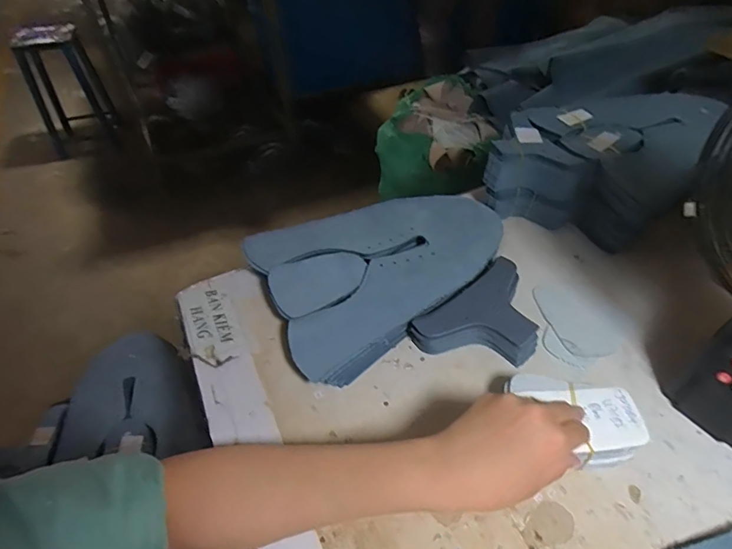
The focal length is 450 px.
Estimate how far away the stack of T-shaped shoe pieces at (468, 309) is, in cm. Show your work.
Edge pixels: (413, 342), (515, 264)
Actual span ~ 13.2 cm
Span in the image = sqrt((515 - 413)**2 + (342 - 264)**2) = 128 px
Depth = focal length * actual span / span in the image = 450 * 13.2 / 128 = 46.4 cm
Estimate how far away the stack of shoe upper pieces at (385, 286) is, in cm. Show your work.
Edge pixels: (283, 317), (501, 219)
Actual span ~ 27.2 cm
Span in the image = sqrt((501 - 283)**2 + (317 - 219)**2) = 239 px
Depth = focal length * actual span / span in the image = 450 * 27.2 / 239 = 51.2 cm
